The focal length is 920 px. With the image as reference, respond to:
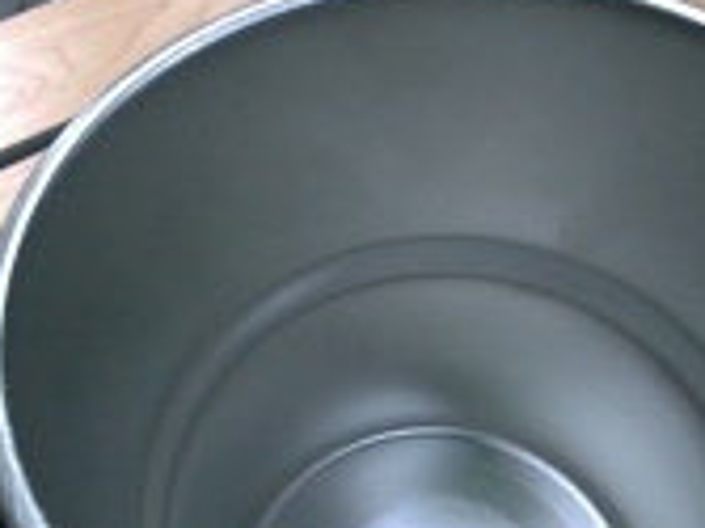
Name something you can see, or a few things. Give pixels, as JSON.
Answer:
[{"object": "shiny steel cup", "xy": [500, 394]}]

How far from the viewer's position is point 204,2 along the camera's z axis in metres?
0.444

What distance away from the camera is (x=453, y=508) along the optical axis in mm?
127

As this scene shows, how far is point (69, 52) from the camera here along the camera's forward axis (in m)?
0.414

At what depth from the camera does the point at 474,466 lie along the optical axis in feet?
0.426

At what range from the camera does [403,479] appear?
13.0 cm

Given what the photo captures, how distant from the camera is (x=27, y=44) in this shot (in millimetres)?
416
